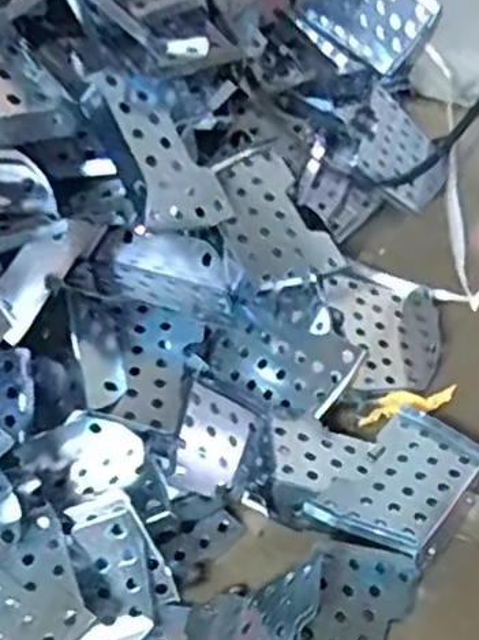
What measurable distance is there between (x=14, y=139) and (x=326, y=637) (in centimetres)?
21.3

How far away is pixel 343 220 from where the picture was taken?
45.4 centimetres

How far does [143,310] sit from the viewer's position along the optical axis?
0.380 meters

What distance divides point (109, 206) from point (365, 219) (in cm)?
14.8

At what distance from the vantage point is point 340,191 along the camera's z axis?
0.452 meters

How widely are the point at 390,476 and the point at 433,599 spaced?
0.051 metres

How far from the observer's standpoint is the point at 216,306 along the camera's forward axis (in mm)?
388

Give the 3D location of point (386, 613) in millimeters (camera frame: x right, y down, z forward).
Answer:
(54, 109, 300)

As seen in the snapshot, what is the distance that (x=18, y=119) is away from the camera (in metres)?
0.337

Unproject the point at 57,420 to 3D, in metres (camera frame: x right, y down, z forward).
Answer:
(-0.072, 0.042, 0.350)

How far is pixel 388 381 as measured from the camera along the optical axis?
378mm

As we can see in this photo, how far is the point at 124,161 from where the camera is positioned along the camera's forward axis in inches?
13.77

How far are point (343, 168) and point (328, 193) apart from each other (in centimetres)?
1.6

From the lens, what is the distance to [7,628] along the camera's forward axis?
284mm

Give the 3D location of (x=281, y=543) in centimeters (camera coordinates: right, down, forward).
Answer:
(1.7, 9.1, 33.7)

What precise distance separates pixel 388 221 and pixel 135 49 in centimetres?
15.6

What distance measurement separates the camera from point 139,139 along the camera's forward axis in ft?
1.212
